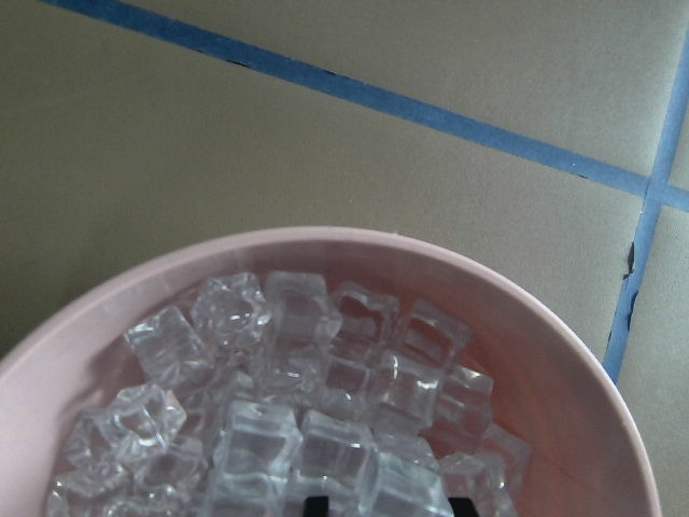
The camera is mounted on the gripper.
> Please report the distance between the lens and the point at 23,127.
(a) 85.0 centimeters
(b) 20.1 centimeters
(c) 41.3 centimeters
b
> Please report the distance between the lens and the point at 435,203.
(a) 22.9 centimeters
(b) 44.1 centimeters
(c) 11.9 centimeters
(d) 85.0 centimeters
a
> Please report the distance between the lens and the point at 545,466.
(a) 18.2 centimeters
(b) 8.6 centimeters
a
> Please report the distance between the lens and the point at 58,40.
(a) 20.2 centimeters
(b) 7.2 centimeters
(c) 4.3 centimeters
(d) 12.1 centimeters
a
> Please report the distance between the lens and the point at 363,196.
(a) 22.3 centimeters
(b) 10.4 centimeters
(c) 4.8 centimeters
a
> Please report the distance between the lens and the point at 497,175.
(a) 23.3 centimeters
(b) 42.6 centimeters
a
